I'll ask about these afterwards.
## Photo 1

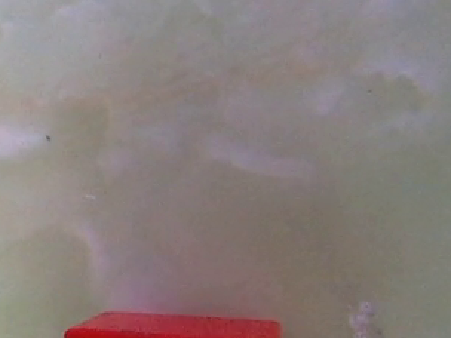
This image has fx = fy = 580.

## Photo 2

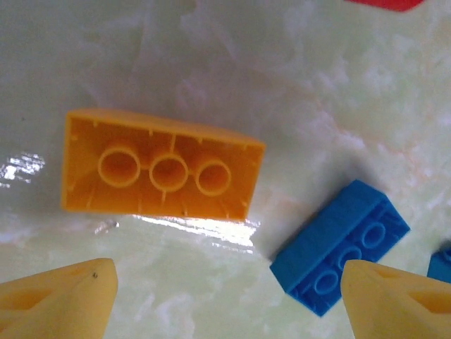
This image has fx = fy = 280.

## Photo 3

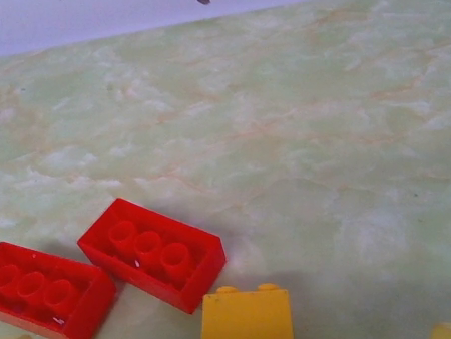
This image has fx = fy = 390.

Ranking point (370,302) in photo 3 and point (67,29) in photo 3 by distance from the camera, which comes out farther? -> Point (67,29) in photo 3.
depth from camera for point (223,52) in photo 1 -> 10.8 centimeters.
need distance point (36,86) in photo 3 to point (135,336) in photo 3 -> 27.3 centimeters.
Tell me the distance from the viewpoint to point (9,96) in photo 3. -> 35.3 centimeters.
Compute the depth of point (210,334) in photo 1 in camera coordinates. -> 8.3 centimeters.
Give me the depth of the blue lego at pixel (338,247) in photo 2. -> 13.2 centimeters.
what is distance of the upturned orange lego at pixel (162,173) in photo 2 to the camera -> 9.7 centimeters.
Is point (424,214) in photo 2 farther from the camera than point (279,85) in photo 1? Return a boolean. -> True
